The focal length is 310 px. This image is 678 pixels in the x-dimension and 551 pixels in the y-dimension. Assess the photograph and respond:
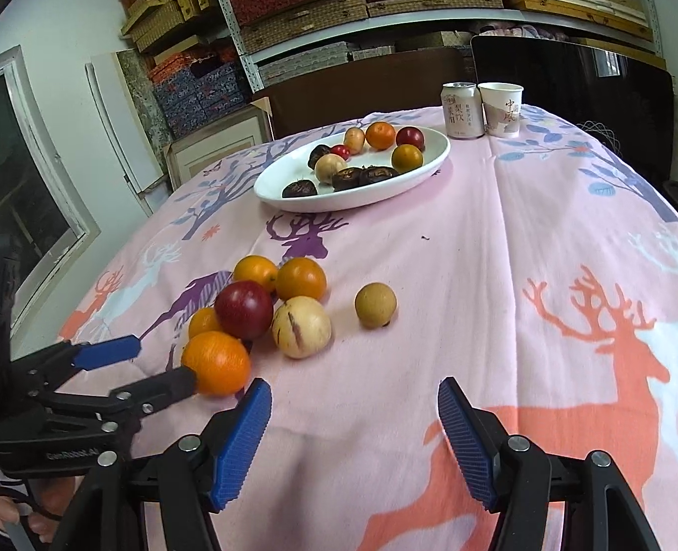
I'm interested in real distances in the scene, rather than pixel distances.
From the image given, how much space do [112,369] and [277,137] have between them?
1.233 metres

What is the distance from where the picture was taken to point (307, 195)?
1.123 feet

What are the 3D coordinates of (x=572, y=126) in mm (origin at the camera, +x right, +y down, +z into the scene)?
(398, -275, 370)

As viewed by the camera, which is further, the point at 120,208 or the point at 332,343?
the point at 120,208

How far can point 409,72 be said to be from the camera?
984mm

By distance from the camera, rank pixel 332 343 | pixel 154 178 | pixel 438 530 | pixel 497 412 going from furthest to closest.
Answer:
pixel 154 178
pixel 332 343
pixel 497 412
pixel 438 530

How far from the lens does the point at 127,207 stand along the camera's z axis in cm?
123.3

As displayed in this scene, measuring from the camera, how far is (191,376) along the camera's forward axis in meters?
0.149

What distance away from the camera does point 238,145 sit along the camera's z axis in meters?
1.264

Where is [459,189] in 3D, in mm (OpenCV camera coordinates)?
(127, -95, 303)

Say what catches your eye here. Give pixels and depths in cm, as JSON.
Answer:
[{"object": "paper cup", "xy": [501, 110], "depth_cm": 36.5}, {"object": "striped fruit", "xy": [302, 329], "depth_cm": 18.4}, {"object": "drink can", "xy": [462, 110], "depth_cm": 39.1}]

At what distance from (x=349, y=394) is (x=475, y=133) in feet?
1.430

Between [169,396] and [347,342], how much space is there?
11.6cm

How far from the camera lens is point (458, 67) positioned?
919 millimetres

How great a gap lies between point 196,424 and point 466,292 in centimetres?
20.8

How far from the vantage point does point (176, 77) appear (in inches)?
47.14

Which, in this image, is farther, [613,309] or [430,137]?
[430,137]

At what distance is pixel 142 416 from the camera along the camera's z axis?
0.113m
